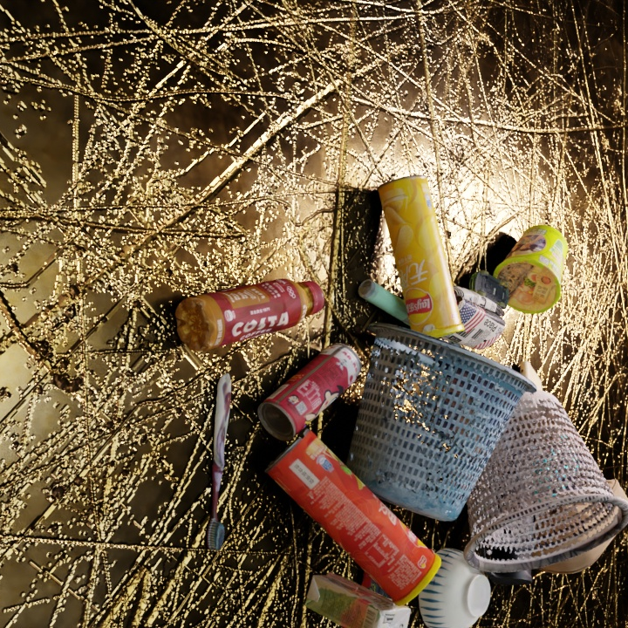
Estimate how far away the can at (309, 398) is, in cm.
93.5
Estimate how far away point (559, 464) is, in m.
1.353
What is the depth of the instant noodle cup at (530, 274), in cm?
130.5
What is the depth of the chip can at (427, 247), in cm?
106.2
